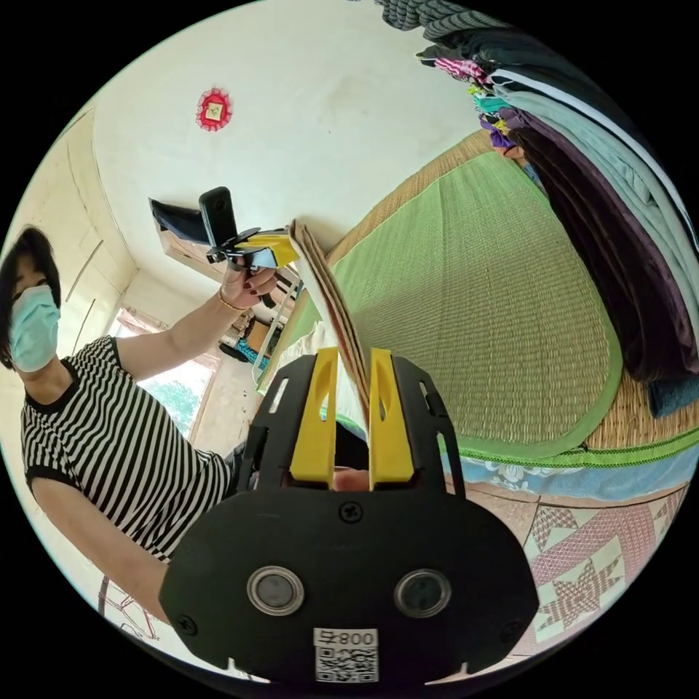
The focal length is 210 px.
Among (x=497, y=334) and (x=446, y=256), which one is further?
(x=446, y=256)

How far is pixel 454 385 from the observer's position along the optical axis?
0.714ft

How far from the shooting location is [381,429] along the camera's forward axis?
7.4 cm

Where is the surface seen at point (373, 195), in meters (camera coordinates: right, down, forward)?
(0.095, -0.740, 0.789)

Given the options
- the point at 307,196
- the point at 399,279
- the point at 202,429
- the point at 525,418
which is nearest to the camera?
the point at 525,418

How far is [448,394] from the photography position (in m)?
0.219

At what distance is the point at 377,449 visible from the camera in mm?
67

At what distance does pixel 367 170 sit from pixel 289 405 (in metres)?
1.016

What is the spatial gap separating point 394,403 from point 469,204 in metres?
0.458

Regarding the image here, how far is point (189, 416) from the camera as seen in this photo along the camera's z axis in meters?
2.492

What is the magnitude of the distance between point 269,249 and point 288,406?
0.194 meters

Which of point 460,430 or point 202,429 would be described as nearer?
point 460,430

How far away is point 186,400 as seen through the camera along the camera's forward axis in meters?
2.496

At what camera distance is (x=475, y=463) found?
0.173m

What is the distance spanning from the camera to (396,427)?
75 millimetres

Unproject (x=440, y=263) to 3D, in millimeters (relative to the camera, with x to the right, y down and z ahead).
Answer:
(152, -158, 322)

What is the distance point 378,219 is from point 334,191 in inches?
13.35

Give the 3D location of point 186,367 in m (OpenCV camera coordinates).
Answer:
(-2.556, 0.202, 2.533)

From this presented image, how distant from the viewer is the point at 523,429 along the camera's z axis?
0.137 m

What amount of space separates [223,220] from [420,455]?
362 millimetres

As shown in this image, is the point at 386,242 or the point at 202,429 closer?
the point at 386,242

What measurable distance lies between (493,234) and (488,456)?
0.310 m

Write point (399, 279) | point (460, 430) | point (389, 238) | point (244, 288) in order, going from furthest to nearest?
1. point (389, 238)
2. point (399, 279)
3. point (244, 288)
4. point (460, 430)
